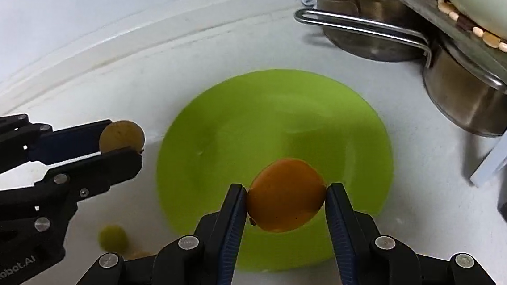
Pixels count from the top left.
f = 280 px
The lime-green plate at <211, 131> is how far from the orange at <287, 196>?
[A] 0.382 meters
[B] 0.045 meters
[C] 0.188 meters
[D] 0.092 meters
C
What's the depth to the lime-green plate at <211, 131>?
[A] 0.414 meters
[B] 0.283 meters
B
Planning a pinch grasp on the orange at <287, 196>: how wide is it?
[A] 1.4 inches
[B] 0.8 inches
A
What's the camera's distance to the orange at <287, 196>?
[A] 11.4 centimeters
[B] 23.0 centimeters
A
